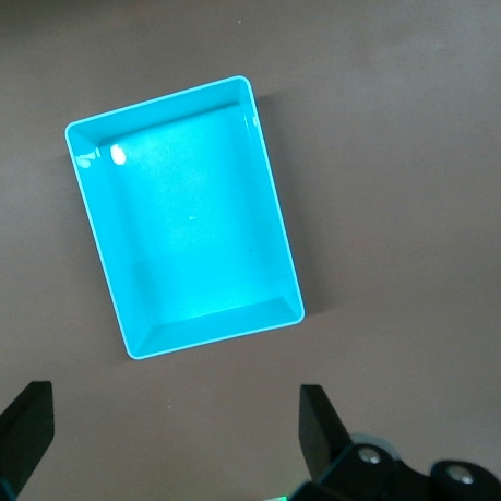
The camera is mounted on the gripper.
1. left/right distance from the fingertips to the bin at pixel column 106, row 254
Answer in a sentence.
I need to move sideways to line up with the bin at pixel column 106, row 254, and the move is 0.120 m to the left.
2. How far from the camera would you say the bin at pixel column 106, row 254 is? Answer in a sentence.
The depth at the bin at pixel column 106, row 254 is 0.563 m.
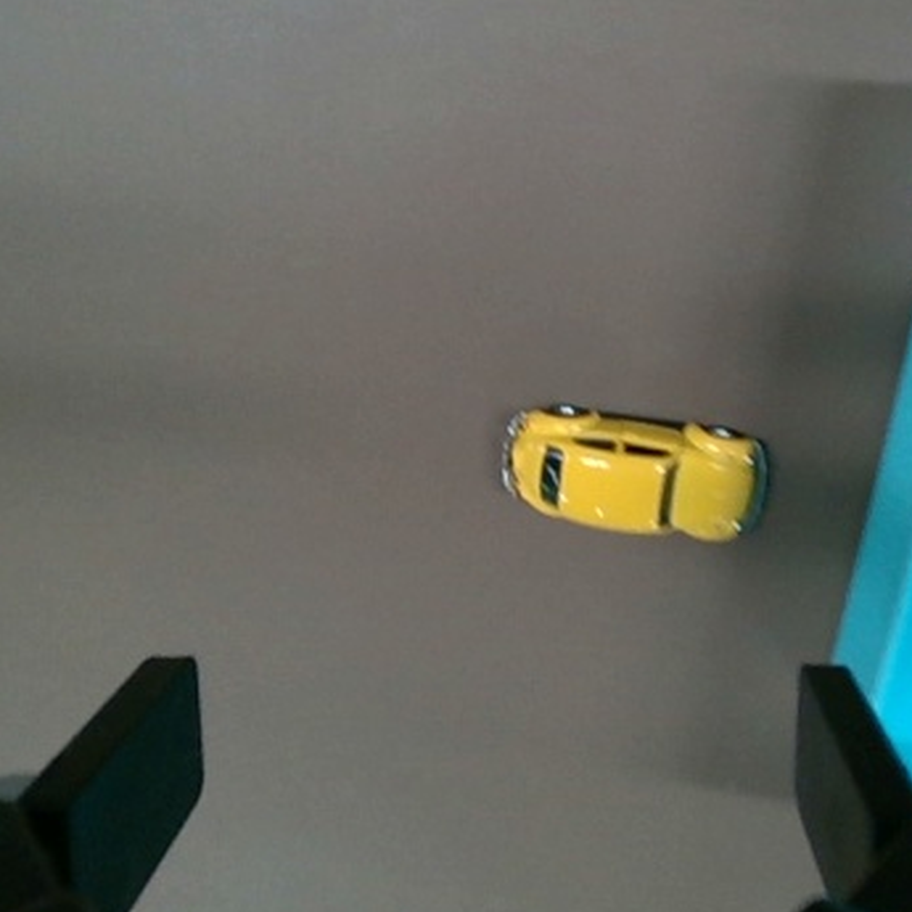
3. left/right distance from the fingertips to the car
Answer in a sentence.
I need to move sideways to line up with the car, and the move is 0.037 m to the right.
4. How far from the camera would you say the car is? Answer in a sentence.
The depth at the car is 0.423 m.
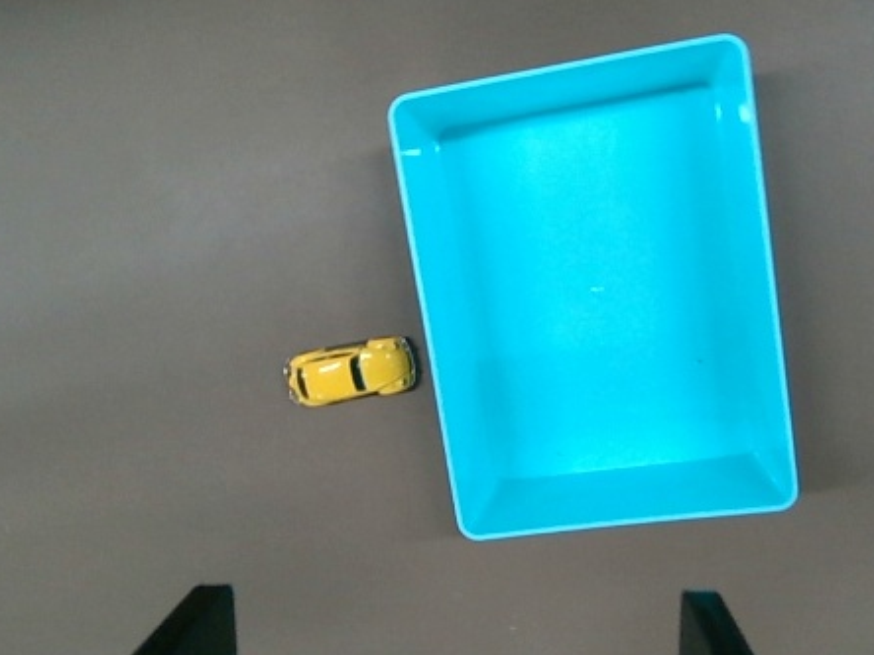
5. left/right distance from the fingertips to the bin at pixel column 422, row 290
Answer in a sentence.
I need to move sideways to line up with the bin, and the move is 0.050 m to the left.
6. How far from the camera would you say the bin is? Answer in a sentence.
The depth at the bin is 0.535 m.
